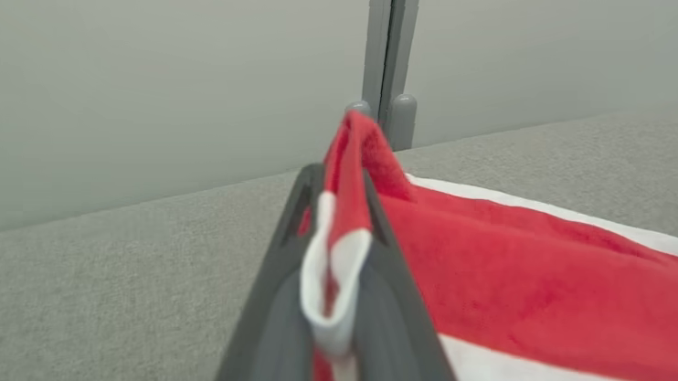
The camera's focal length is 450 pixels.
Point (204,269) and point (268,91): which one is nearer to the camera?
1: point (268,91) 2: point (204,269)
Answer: 2: point (204,269)
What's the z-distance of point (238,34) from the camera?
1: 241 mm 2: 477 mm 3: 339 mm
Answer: 2: 477 mm
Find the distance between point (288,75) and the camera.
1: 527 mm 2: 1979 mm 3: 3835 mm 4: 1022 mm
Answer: 1: 527 mm
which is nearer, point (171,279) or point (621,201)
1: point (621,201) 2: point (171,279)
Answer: 2: point (171,279)
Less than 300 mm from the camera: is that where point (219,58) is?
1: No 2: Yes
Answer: 1: No
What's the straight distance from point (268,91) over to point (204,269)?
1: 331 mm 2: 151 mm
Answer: 1: 331 mm
